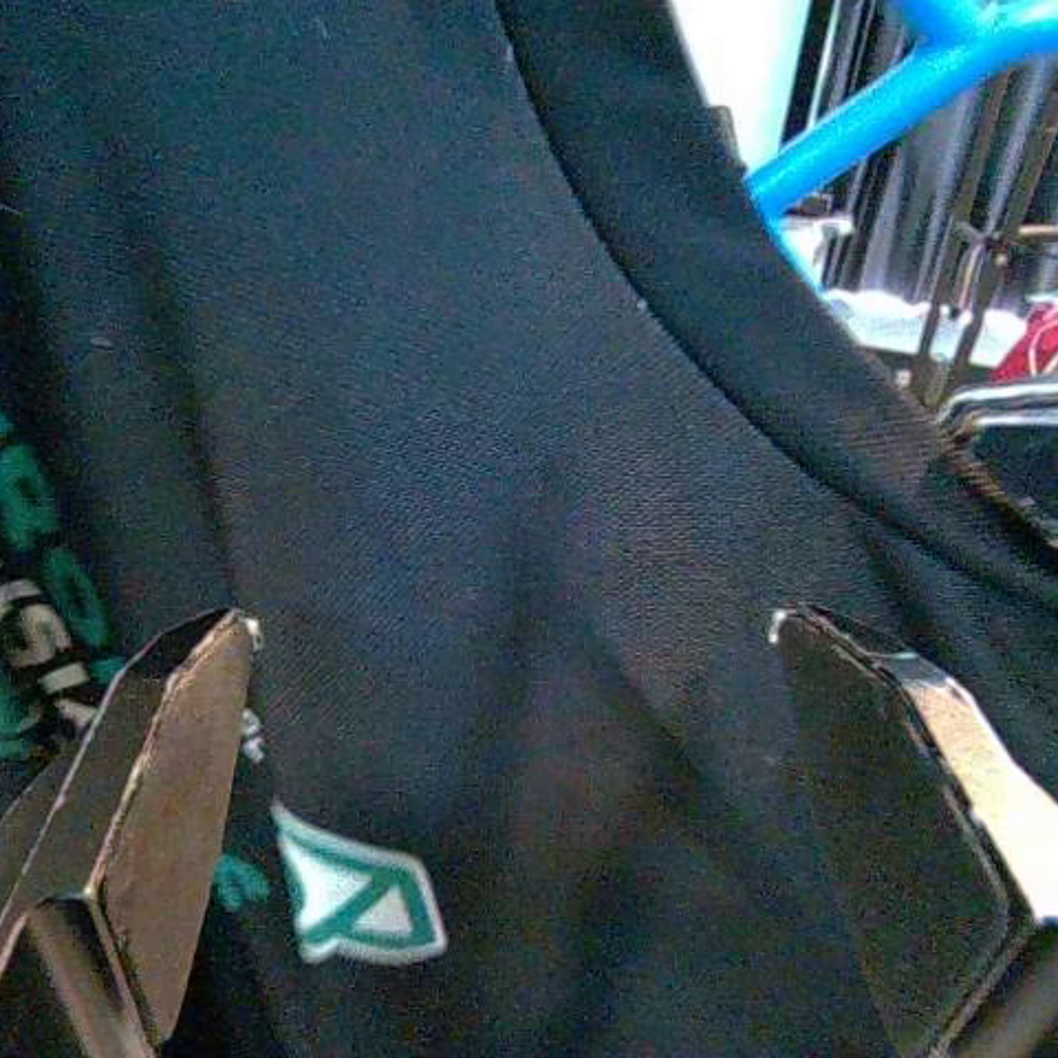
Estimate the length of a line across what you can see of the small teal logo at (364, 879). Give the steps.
Physical size ~ 2.5 cm
Edge pixels: (288, 893), (425, 868)
Size in pixels = sqrt((425 - 288)**2 + (893 - 868)**2) = 139 px
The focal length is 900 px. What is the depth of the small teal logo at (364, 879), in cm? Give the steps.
Distance from the camera = focal length * physical size / size in pixels = 900 * 2.5 / 139 = 16.2 cm
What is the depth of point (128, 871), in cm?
7.2
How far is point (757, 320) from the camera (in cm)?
11.6
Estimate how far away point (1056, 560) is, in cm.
11.6
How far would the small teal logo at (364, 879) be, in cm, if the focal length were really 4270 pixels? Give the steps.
Distance from the camera = focal length * physical size / size in pixels = 4270 * 2.5 / 139 = 76.8 cm
